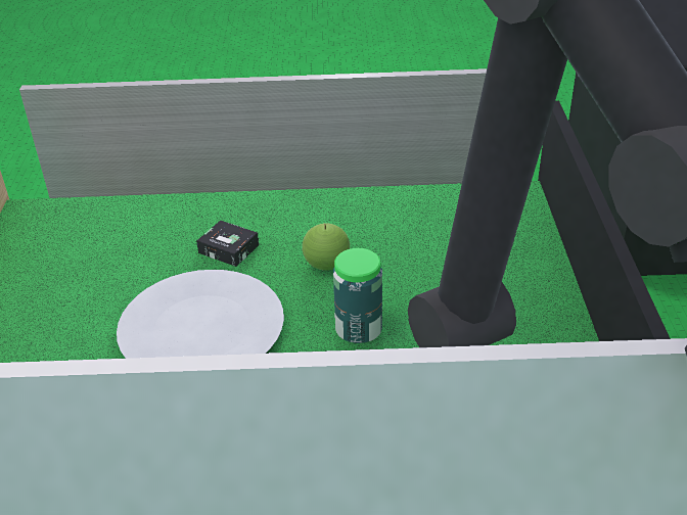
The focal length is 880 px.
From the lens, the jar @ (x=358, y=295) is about 1.3 meters away.
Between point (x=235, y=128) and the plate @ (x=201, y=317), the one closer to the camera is the plate @ (x=201, y=317).
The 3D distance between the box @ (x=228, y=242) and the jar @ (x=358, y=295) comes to 0.3 meters.
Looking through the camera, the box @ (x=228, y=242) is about 1.5 meters away.
